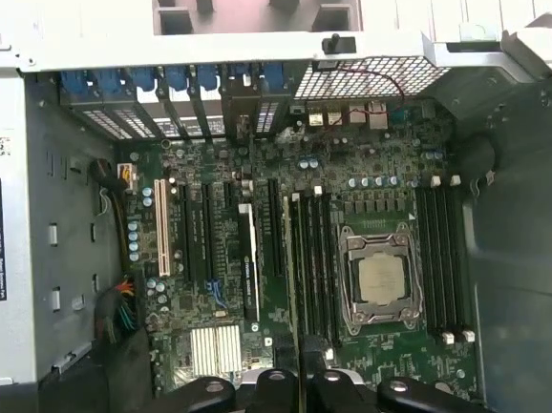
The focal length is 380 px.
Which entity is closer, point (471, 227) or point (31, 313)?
point (31, 313)

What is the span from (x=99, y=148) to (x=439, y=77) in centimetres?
27.8

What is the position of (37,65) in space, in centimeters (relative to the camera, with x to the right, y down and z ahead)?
(-12.6, -7.5, 19.7)

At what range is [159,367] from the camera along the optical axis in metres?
0.339

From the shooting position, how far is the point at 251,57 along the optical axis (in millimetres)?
208

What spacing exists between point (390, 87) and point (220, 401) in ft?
0.921

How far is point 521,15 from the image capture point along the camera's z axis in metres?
0.413

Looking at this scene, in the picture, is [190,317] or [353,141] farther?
[353,141]

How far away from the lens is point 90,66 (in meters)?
0.200

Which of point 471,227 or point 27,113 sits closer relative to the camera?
point 27,113

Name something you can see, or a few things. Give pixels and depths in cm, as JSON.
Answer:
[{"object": "CPU socket", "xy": [381, 279], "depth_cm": 35.5}]

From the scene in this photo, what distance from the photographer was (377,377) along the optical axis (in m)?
0.357

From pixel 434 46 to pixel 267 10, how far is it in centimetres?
20.5

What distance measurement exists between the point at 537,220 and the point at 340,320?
18.2 centimetres

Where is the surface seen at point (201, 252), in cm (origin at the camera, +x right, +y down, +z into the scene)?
(-6.9, 4.2, 34.8)

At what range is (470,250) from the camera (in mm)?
370

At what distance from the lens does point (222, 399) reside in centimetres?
10.2

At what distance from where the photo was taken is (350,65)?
10.21 inches
